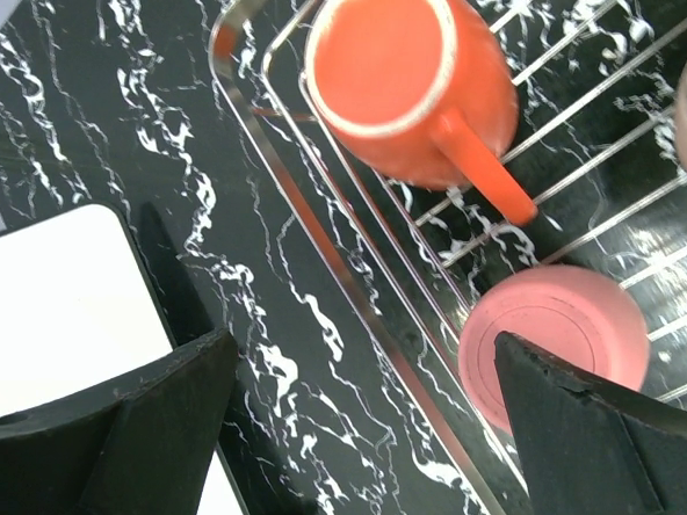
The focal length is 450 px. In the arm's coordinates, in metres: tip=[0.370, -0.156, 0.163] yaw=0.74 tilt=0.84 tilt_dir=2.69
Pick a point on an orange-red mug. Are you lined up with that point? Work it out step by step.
Orange-red mug: pixel (407, 75)
Spot straight below the gripper: (458, 291)
Offset right in the picture ~ 0.007 m (measured in the arm's xy plane; from this camera angle, the point appears left of the landing spot)
Offset up in the picture ~ 0.090 m
Picture right, in the arm's axes = (cos(yaw), sin(yaw)) = (cos(0.74), sin(0.74)) = (0.738, 0.674)
Picture up, in the arm's axes = (-sin(yaw), cos(yaw)) = (-0.674, 0.738)
Move = offset right * picture right + offset up * picture up = 0.007 * (0.738, 0.674) + 0.090 * (-0.674, 0.738) = (-0.055, 0.071) m
New position = tip + move = (0.370, -0.156) + (-0.055, 0.071) = (0.315, -0.085) m
Length of the move = sqrt((-0.055)**2 + 0.071**2) = 0.090 m
Lined up (within 0.02 m)? 0.090 >= 0.02, so no
